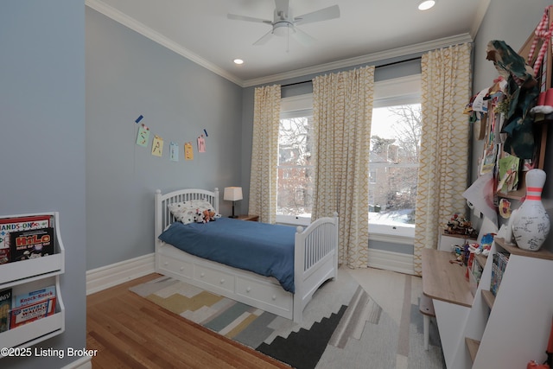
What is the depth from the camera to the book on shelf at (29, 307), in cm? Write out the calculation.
Edge pixels: (9, 314), (56, 298)
True size across the line of sight ≈ 25.1 cm
Size in pixels = √((56 - 9)² + (314 - 298)²) = 50 px
Focal length ≈ 240 px
Depth = focal length × true size / size in pixels = 240 × 25.1 / 50 = 120.5 cm
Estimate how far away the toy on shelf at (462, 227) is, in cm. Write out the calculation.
Edge pixels: (444, 230), (476, 230)
True size across the line of sight ≈ 31.4 cm
Size in pixels = 476 - 444 = 32 px
Depth = focal length × true size / size in pixels = 240 × 31.4 / 32 = 235.5 cm
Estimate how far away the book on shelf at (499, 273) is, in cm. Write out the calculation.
Edge pixels: (501, 252), (495, 296)
True size across the line of sight ≈ 22.0 cm
Size in pixels = √((501 - 495)² + (296 - 252)²) = 44 px
Depth = focal length × true size / size in pixels = 240 × 22.0 / 44 = 120.0 cm
